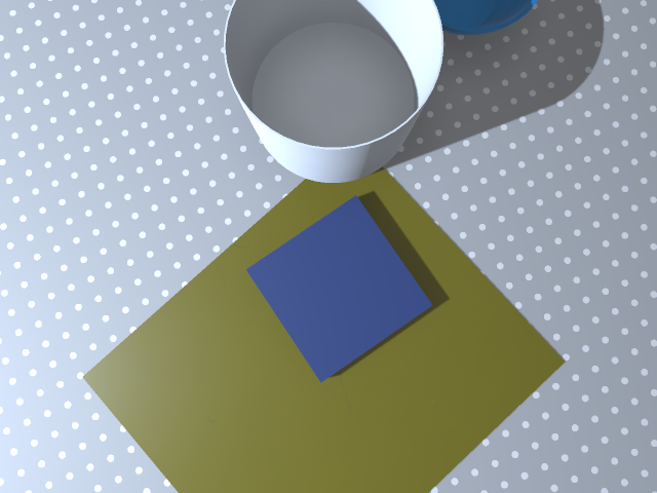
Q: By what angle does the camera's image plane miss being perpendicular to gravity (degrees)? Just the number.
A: 5
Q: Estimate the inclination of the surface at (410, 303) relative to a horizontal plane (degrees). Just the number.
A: 0
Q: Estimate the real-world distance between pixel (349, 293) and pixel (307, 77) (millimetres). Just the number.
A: 168
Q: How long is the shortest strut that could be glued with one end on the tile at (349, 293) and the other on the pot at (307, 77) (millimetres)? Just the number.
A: 13
